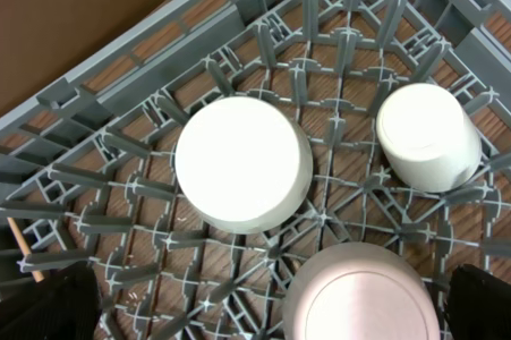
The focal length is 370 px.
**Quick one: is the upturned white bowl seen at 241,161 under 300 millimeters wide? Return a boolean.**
true

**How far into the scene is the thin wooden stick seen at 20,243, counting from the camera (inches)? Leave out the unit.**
14.3

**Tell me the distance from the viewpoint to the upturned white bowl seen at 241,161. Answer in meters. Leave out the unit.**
0.280

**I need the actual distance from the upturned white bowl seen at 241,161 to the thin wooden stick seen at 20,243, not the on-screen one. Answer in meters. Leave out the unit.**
0.257

